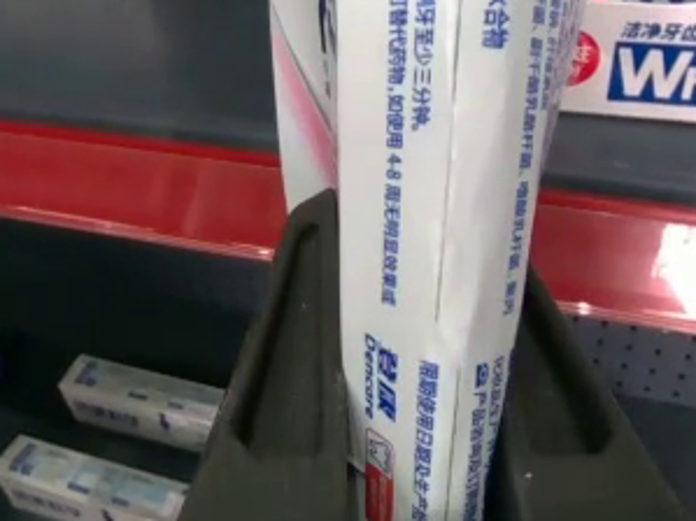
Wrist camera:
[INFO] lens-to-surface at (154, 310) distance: 847 millimetres
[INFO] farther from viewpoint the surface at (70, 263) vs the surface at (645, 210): The surface at (70, 263)
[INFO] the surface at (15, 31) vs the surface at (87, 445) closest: The surface at (15, 31)
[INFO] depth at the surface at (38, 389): 793 millimetres
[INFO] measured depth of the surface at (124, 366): 747 millimetres
